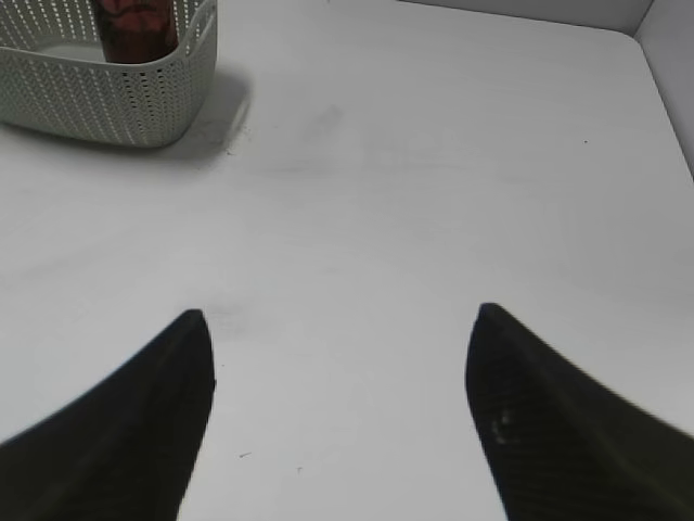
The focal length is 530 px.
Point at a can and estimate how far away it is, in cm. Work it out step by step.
Pixel: (135, 27)
Endpoints: (99, 32), (176, 32)
Size in the image = 176 - 99 = 77 px
Actual size ~ 5.4 cm
Distance from the camera = focal length * actual size / size in the image = 530 * 5.4 / 77 = 37.2 cm
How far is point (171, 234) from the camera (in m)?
0.389
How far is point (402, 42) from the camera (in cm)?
57.5
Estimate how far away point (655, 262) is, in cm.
40.3
